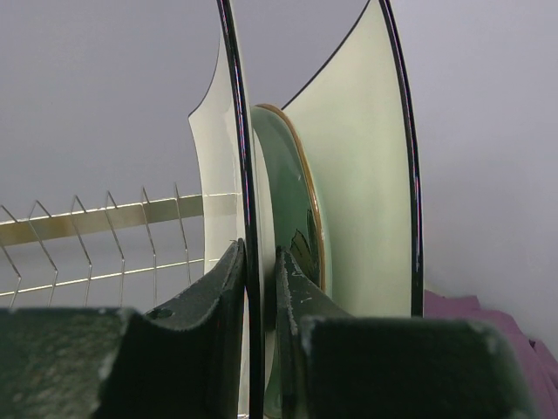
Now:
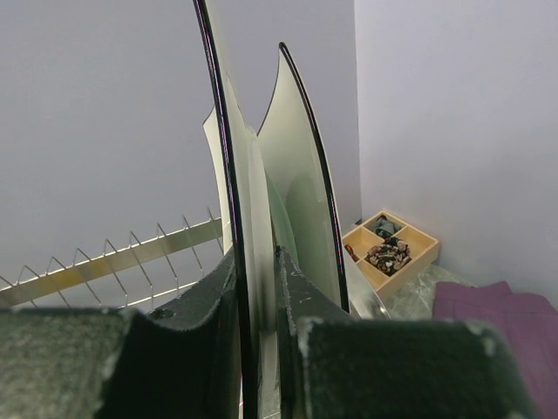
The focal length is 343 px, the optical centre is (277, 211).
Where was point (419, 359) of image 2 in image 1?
on the gripper
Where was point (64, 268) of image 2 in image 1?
[14, 221]
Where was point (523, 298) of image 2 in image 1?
[491, 315]
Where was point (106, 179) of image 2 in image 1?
[78, 118]
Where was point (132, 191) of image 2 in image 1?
[108, 139]
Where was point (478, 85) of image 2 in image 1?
[501, 95]
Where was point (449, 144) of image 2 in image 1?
[454, 151]
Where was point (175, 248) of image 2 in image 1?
[159, 217]
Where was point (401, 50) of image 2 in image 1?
[428, 41]
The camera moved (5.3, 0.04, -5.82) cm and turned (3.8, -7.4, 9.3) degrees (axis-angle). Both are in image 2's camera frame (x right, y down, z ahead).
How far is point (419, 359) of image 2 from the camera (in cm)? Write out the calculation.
Match in image 1: it moves with the camera, so can't triangulate
Depth ~ 3.1 cm
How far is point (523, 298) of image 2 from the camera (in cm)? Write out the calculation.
Match in image 1: (491, 315)
Lens distortion: small
With the camera's turn undone = (491, 315) rotated by (-3.8, 7.4, -9.3) degrees = (582, 308)
Disparity in x = 582 - 523 = 59 px
Pixels from centre = 582 - 277 = 305 px
Depth = (focal length * move right - pixels from centre * move ahead) / disparity = (343 * 5.3 - 305 * (-5.82)) / 59 = (1817.9 - (-1775.1)) / 59 = 3593 / 59 = 60.9 cm
